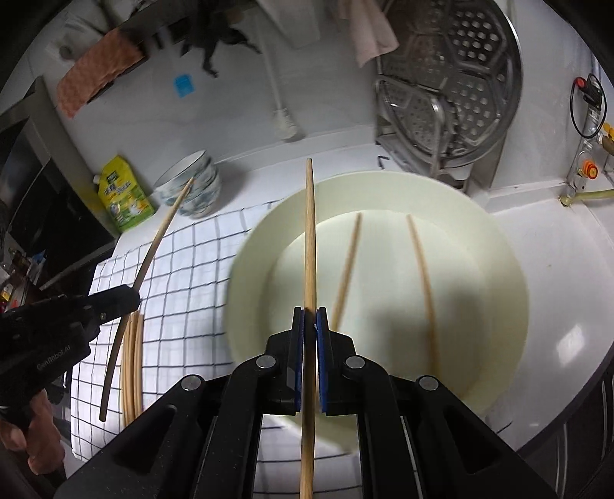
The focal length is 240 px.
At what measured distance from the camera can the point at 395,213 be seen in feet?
0.970

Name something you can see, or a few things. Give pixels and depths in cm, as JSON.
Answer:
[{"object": "basin", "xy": [506, 307], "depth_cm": 17.5}]

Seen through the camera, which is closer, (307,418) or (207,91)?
(307,418)

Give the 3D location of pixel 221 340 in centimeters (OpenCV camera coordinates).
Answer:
(-10.7, 9.7, 26.8)

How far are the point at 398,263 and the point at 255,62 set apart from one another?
16.28 inches

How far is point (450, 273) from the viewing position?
234 millimetres

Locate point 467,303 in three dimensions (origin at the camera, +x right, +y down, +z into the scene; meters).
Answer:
(0.173, 0.045, 0.210)

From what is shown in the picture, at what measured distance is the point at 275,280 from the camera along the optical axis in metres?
0.275

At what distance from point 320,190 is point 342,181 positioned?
1.18 inches

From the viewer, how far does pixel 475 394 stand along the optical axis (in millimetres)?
144

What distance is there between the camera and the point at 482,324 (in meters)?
0.192

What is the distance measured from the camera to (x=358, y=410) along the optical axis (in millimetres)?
65

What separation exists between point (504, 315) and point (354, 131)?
1.450 feet

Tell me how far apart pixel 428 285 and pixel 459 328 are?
0.060 meters

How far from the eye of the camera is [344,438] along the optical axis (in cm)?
13.5

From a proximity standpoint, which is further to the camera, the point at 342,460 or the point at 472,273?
the point at 472,273

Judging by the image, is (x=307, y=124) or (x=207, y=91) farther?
(x=307, y=124)

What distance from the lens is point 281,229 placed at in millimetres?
280
